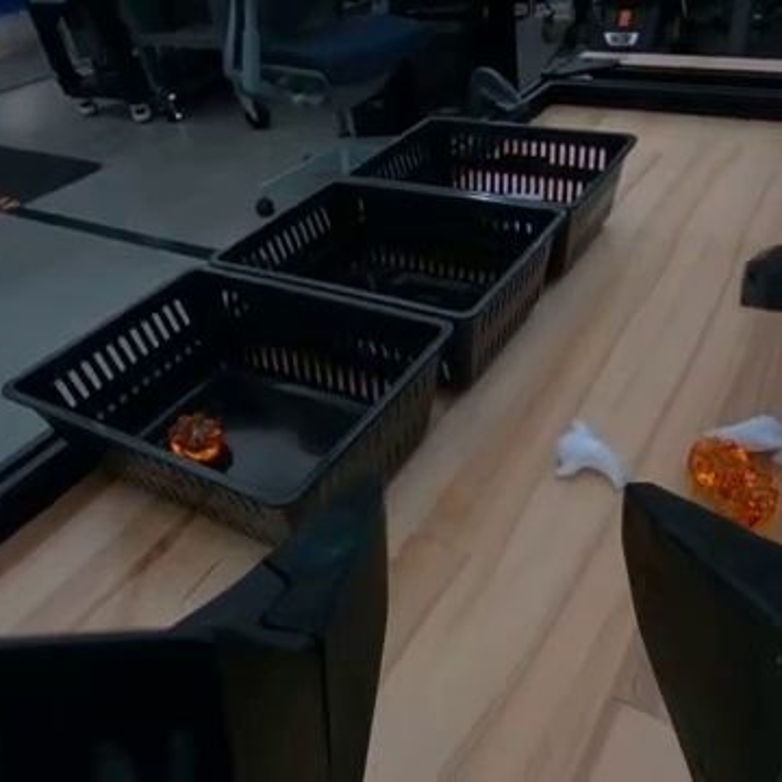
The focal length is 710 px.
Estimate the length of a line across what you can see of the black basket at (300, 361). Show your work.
Actual size: about 15.9 cm
Edges: (47, 359), (415, 444)
Size in pixels = sqrt((415 - 47)^2 + (444 - 359)^2) = 378 px
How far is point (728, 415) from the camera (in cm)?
30.7
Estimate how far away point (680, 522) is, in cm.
9.1
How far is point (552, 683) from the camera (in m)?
0.220
